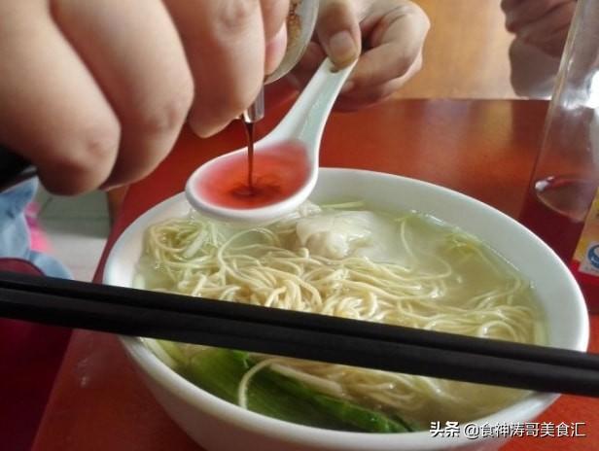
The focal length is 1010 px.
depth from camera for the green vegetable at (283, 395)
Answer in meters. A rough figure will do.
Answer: Close to 0.32 meters.
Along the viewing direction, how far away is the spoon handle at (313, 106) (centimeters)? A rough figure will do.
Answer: Roughly 42 centimeters.
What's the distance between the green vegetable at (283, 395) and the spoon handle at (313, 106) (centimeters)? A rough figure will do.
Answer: Close to 14 centimeters.
